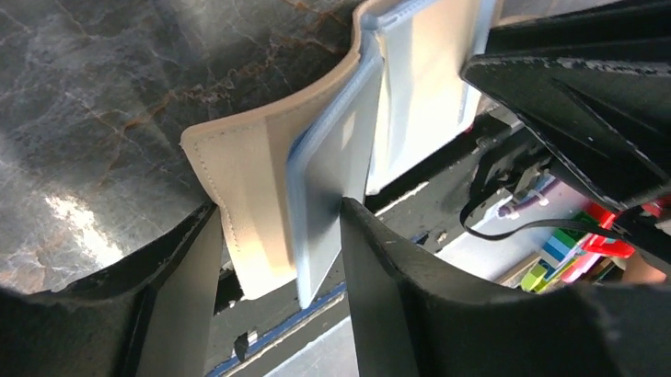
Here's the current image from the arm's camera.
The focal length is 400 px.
With the gripper as reference, the beige card holder at (236,146) sits to the left.
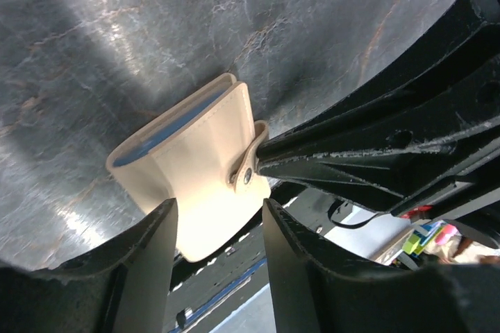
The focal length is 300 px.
With the gripper as reference, the beige card holder at (197,168) sits to the left.
